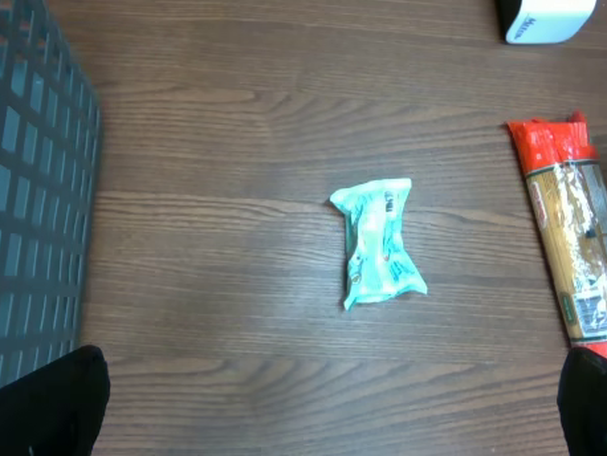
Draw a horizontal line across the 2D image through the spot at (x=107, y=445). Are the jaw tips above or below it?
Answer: above
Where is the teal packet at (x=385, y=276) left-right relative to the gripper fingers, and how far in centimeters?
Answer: 5.6 cm to the right
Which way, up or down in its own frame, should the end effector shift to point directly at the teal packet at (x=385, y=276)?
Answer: down
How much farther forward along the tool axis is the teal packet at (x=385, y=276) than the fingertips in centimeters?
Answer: 28.5 cm
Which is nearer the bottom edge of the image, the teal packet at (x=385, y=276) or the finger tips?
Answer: the finger tips
